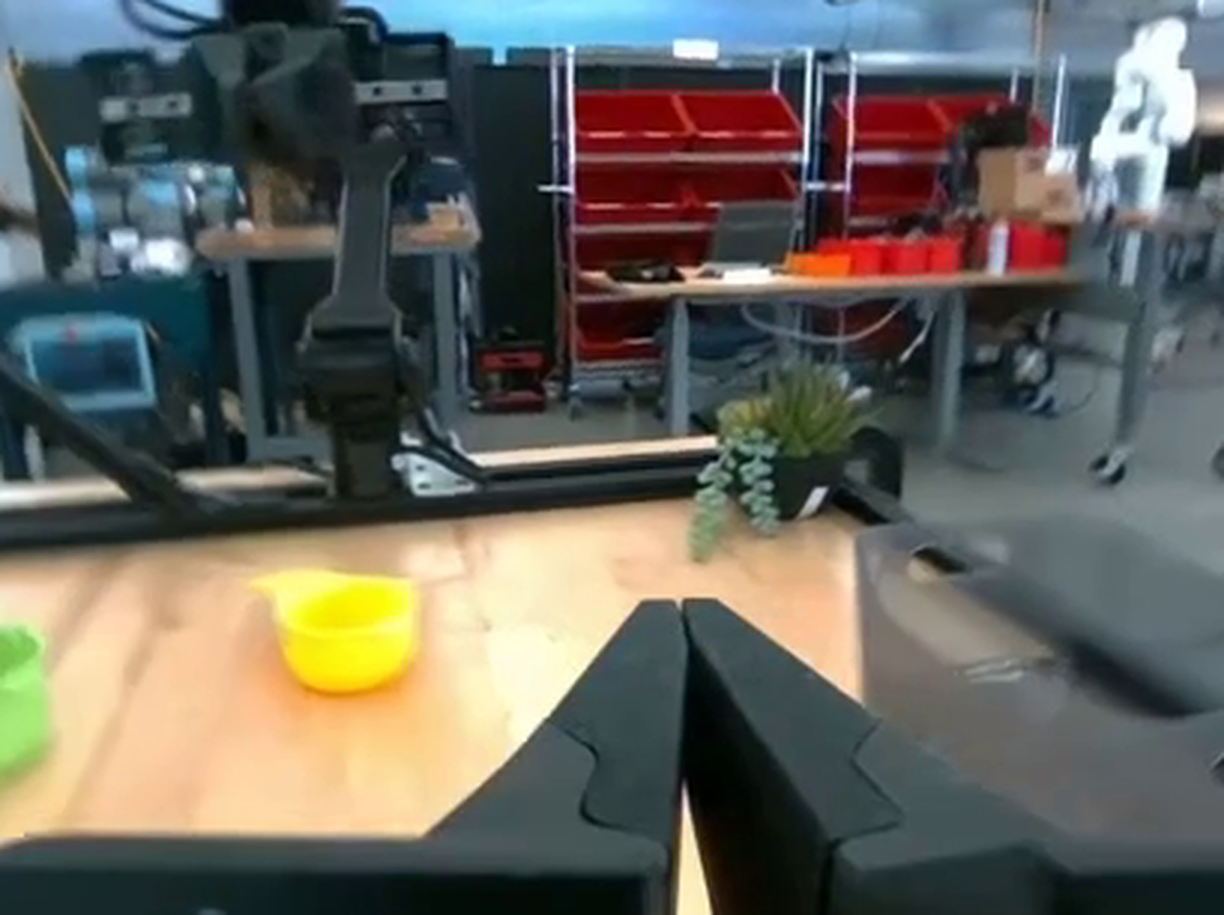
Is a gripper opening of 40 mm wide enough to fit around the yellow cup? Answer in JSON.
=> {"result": false}
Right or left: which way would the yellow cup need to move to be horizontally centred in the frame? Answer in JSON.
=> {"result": "right"}
